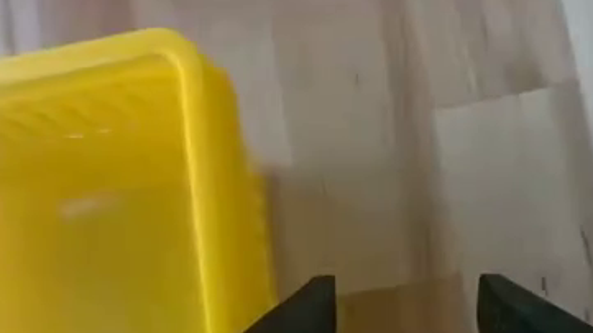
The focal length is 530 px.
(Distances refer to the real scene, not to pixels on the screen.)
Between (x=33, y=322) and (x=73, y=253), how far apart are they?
0.079ft

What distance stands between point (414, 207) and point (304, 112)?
0.044 metres

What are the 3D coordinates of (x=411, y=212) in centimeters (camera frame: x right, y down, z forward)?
(3.3, 1.3, 15.0)

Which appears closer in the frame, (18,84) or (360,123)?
(18,84)

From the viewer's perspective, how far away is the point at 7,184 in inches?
6.32

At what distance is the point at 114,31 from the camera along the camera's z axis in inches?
7.17

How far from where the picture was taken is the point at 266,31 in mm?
169

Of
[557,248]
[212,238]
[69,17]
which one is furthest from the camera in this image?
[69,17]

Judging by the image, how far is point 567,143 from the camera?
14.2 centimetres

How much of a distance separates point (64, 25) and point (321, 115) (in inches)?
3.58

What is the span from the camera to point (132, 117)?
0.125 m

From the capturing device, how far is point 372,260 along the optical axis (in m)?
0.151

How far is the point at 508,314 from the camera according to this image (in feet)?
0.271

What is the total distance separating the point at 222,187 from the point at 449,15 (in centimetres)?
9.3

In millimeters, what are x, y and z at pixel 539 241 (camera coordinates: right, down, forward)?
(68, 21, 140)

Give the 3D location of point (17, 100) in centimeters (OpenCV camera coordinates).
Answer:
(-5.4, -1.3, 11.3)

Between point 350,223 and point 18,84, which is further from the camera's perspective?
point 350,223

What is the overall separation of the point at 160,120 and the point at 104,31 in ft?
0.236

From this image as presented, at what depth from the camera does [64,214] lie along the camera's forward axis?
0.168 metres

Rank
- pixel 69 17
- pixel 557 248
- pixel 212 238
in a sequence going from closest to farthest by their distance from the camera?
pixel 212 238 < pixel 557 248 < pixel 69 17

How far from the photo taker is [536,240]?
140 millimetres

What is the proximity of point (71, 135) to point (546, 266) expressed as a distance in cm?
12.6

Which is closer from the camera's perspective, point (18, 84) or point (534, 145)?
point (18, 84)
